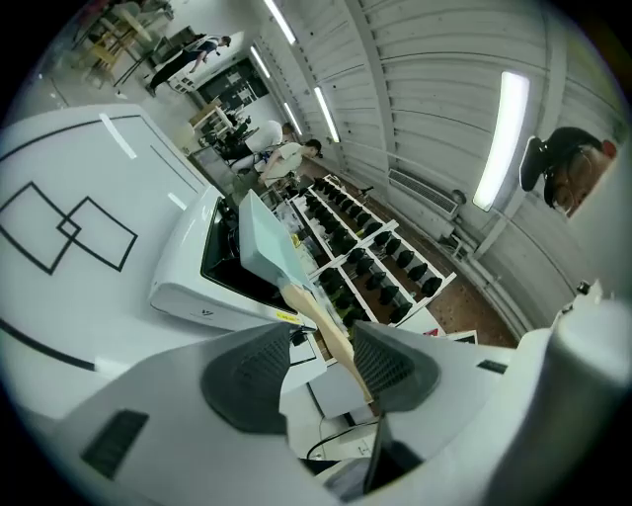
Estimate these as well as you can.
Operator: How far from the camera would you say point (382, 122) is?
Options: 5.4 feet | 14.9 feet | 9.0 feet | 24.6 feet
Robot: 5.4 feet
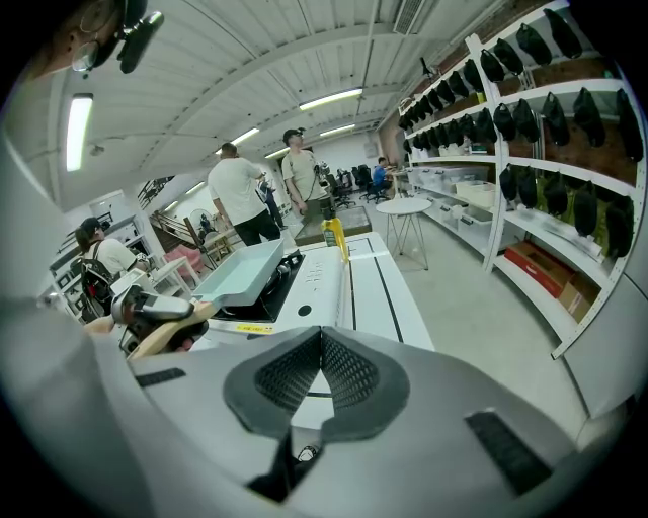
Operator: How far from the camera would you say the pan near (238, 272) is?
Options: 1.2 feet | 2.2 feet | 0.3 feet | 0.6 feet
Robot: 1.2 feet
